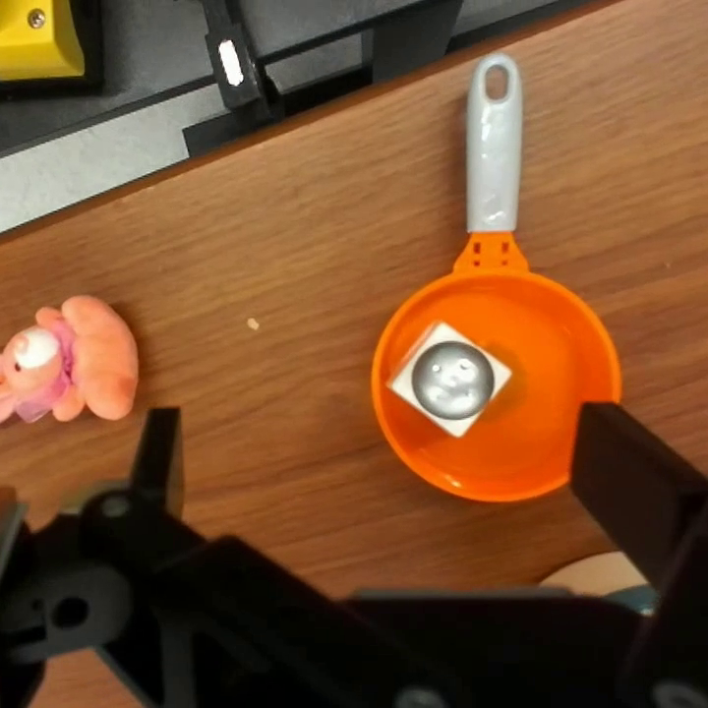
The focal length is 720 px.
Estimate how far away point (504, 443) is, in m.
0.298
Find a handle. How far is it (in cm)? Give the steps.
Position in the image: (494, 116)
Edges: (494, 53), (494, 231)
Size in pixels = 231 - 53 = 178 px
True size ≈ 6.3 cm
Distance from the camera = focal length · true size / size in pixels = 720 · 6.3 / 178 = 25.5 cm
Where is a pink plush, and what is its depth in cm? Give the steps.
Position in the image: (66, 365)
Edges: (46, 308), (54, 416)
Size in pixels = √((54 - 46)² + (416 - 308)²) = 108 px
True size ≈ 4.6 cm
Distance from the camera = focal length · true size / size in pixels = 720 · 4.6 / 108 = 30.7 cm
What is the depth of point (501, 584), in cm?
31.4
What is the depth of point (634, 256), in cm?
28.7
